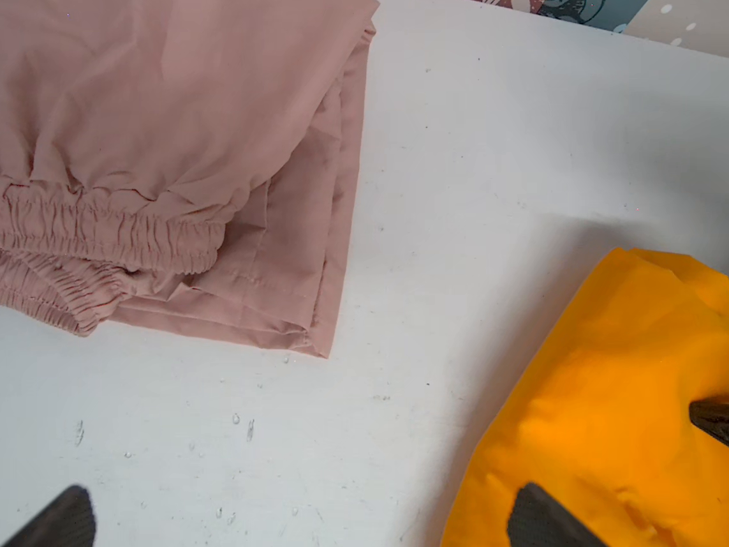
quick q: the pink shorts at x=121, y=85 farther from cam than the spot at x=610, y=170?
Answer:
no
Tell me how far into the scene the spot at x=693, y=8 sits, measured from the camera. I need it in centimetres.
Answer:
43.6
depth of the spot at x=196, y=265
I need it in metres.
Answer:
0.237
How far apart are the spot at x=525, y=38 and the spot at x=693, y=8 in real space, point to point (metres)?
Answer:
0.160
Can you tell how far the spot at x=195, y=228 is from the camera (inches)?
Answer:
9.1
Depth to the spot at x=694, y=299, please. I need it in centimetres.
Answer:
28.8
